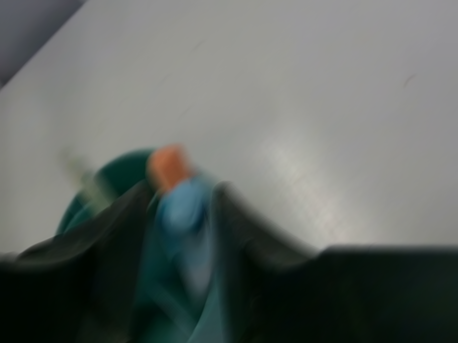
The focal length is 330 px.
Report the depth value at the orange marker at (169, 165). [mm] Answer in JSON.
{"estimate_mm": 199}
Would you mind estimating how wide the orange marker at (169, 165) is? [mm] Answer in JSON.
{"estimate_mm": 23}
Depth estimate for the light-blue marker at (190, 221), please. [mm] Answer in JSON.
{"estimate_mm": 183}
